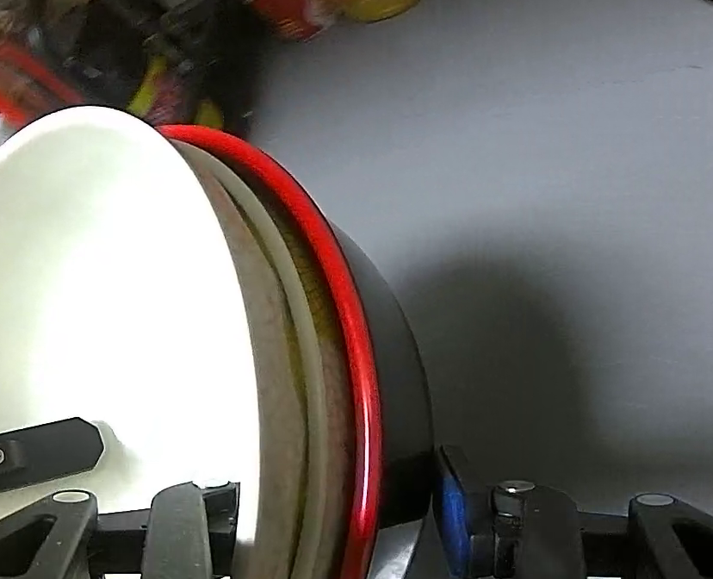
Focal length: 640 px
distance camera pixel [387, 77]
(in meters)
0.408 m

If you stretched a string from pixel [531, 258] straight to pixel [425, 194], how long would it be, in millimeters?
78 mm

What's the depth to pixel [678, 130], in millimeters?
285 mm

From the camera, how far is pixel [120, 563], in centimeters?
9.0 cm

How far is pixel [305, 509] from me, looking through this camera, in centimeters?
10.8 cm

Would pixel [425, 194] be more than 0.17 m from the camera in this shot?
yep

